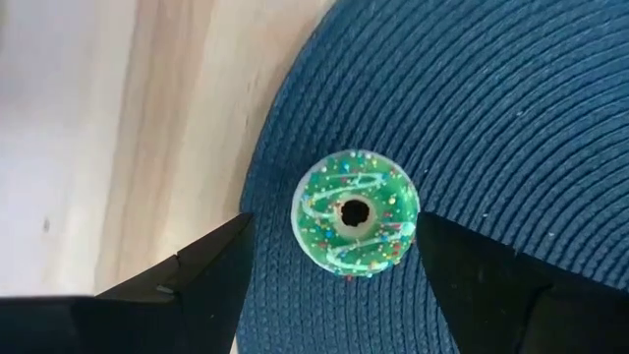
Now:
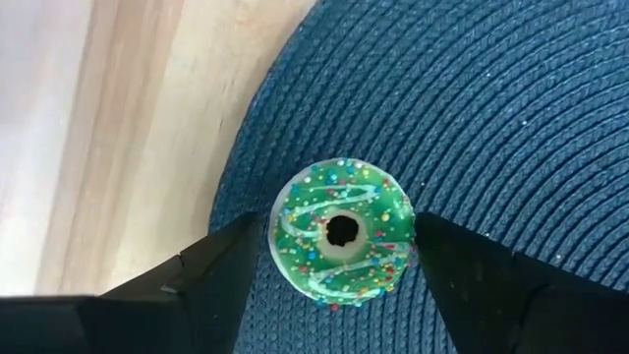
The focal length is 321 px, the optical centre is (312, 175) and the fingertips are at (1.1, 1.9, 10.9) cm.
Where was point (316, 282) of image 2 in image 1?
[333, 256]
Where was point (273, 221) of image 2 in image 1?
[295, 205]
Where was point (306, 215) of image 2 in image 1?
[323, 200]
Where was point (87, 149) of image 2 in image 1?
[134, 150]
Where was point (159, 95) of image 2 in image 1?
[193, 98]
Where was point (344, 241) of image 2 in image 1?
[357, 221]
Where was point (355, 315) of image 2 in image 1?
[367, 286]
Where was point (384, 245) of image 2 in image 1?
[391, 224]
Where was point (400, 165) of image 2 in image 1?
[405, 154]
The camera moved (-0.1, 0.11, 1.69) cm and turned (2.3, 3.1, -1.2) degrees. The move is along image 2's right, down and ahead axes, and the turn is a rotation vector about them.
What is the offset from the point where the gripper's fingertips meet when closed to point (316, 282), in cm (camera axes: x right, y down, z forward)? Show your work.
In image 1: (333, 256)
Lens distortion: small, but there's too little parallax to triangulate reliably
Depth ≈ 10.4 cm
Right of the camera = (x - centre x) × depth / focal length = (316 - 312) × 10.4 / 321 = 0.1 cm
Down from the camera = (y - centre y) × depth / focal length = (282 - 175) × 10.4 / 321 = 3.5 cm
From the fingertips = (right, down, depth) - fingertips = (0.1, 3.5, 10.4) - (1.1, 1.9, 10.9) = (-1.0, 1.6, -0.5) cm
Would the fingertips close on that exact spot? maybe
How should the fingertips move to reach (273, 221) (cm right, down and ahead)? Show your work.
In image 1: (295, 205)
Lens distortion: small
Without the rotation = (295, 205) rotated by (-2.3, -3.1, 1.2) degrees = (277, 218)
Shift in x = 277 - 273 = 4 px, too small to triangulate
Depth ≈ 10.6 cm
Right of the camera = (x - centre x) × depth / focal length = (273 - 312) × 10.6 / 321 = -1.3 cm
Down from the camera = (y - centre y) × depth / focal length = (221 - 175) × 10.6 / 321 = 1.5 cm
From the fingertips = (right, down, depth) - fingertips = (-1.3, 1.5, 10.6) - (1.1, 1.9, 10.9) = (-2.4, -0.4, -0.3) cm
Would the fingertips close on that exact spot? maybe
